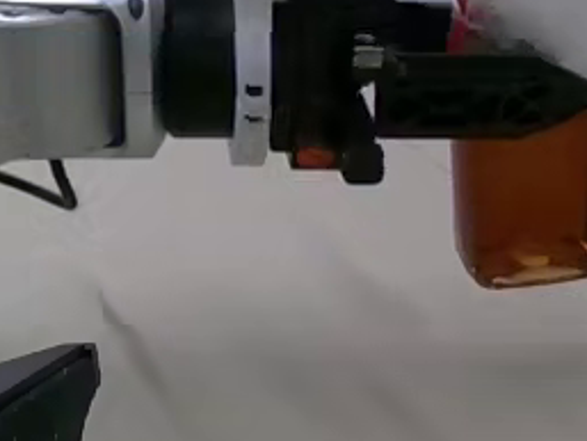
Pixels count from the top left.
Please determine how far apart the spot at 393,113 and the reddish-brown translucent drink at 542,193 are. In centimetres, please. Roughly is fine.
6 centimetres.

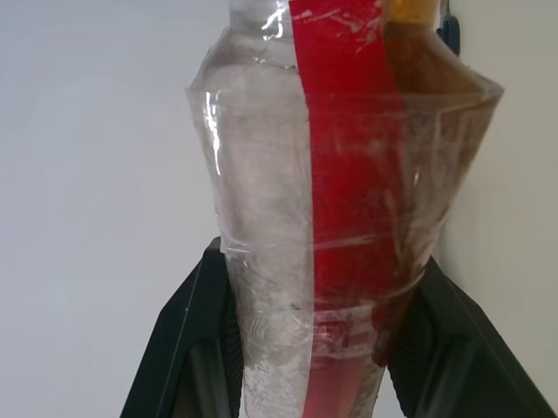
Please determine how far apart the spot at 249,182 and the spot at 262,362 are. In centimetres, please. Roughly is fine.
4 centimetres.

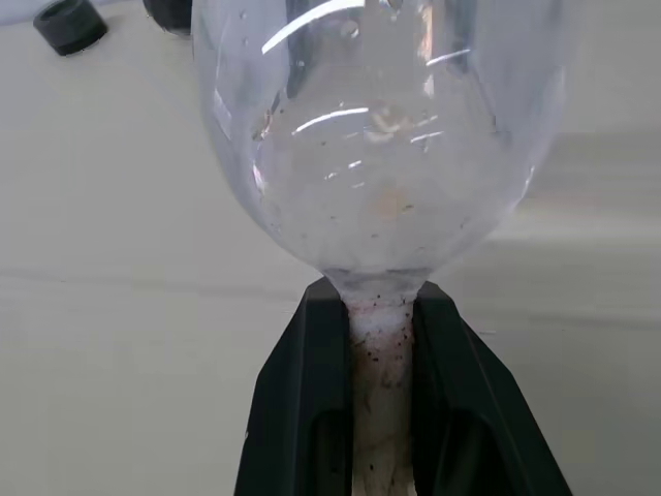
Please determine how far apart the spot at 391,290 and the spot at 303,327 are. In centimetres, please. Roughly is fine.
2 centimetres.

